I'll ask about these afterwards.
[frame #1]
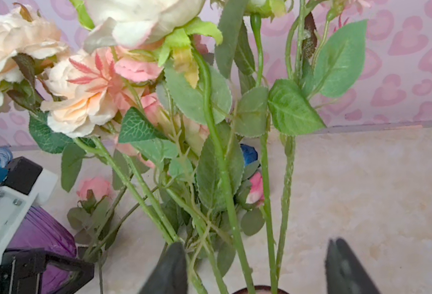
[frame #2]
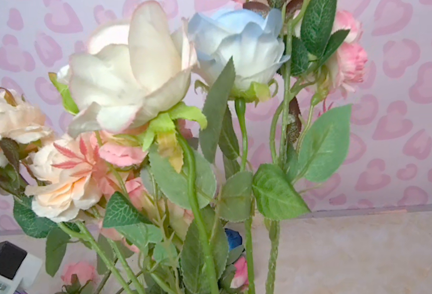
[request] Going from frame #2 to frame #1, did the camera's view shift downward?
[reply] yes
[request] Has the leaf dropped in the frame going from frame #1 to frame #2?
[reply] yes
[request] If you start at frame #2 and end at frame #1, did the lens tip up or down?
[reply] down
